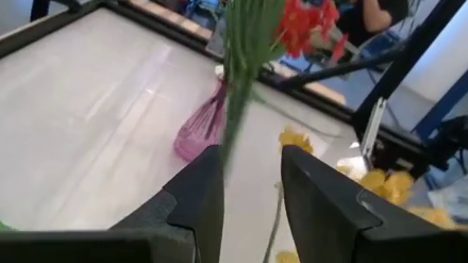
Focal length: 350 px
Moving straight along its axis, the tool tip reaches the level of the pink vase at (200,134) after 0.393 m.
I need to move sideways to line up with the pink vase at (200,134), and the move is 0.045 m left.
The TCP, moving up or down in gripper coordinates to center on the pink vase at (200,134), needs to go 0.176 m down.
